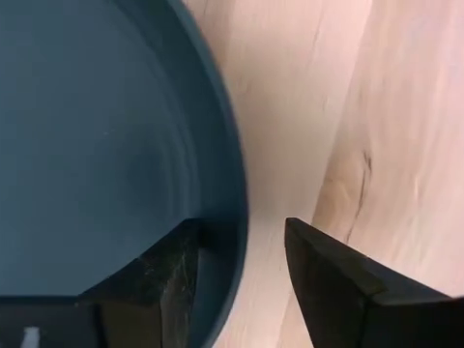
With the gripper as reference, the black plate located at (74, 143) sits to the left.
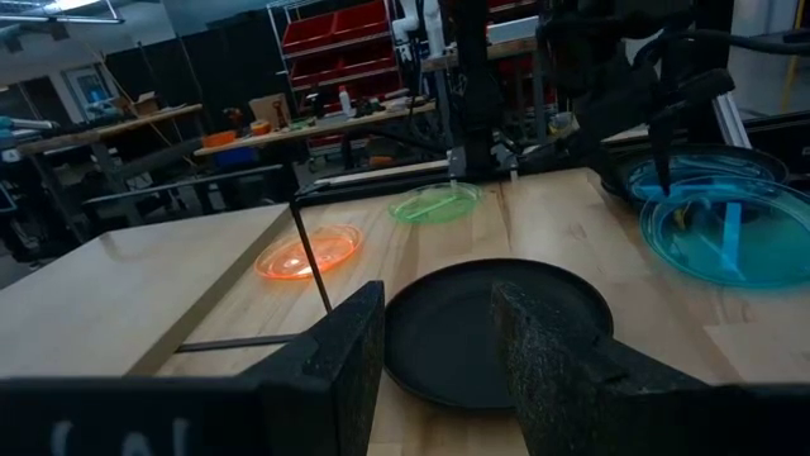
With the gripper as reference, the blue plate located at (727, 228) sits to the right.
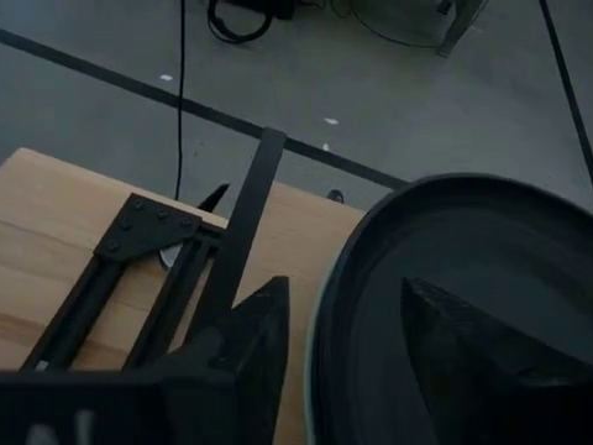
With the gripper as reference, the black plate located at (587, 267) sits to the right.
